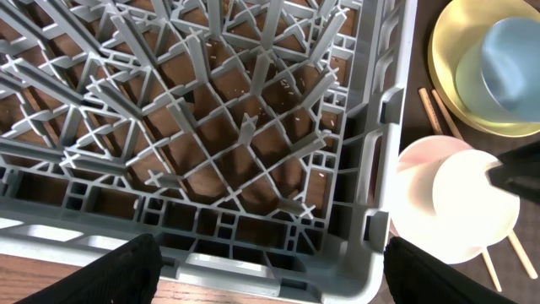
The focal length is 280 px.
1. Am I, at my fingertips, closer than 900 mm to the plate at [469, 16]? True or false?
True.
